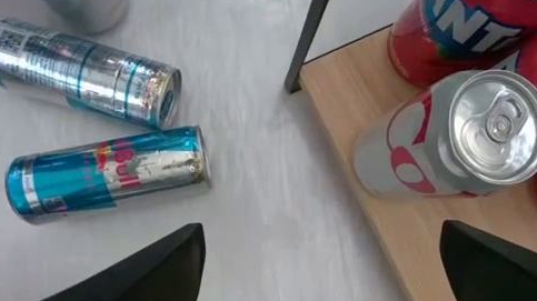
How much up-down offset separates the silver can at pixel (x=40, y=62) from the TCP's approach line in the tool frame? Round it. Offset is 5 cm up.
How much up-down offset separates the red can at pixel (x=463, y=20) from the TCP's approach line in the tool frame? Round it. Offset is 7 cm up.
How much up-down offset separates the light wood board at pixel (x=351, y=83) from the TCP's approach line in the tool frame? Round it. Offset is 3 cm up.
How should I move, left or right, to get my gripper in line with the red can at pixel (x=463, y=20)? Going by the photo, right.
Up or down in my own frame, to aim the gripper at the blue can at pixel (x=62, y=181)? In the end effector's frame, pointing straight at the blue can at pixel (x=62, y=181) requires the gripper to move down.
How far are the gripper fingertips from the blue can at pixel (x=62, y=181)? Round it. The fingertips are 22 cm from the blue can at pixel (x=62, y=181).
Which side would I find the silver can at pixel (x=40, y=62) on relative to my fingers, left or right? Hmm, left.
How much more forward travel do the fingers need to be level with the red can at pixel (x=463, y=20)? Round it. The red can at pixel (x=463, y=20) is 12 cm ahead.
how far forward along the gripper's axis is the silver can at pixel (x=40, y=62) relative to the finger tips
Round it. 17 cm.
